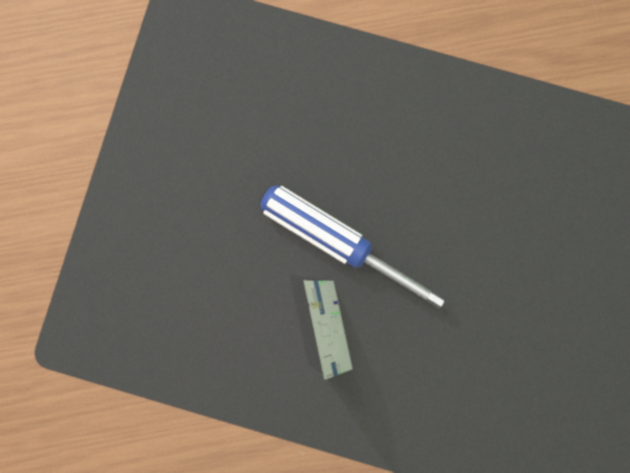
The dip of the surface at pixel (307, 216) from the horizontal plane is 8°.
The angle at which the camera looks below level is 83°.
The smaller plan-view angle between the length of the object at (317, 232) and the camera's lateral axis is 32°.
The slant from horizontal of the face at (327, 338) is 72°.
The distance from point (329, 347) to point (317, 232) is 3 in.
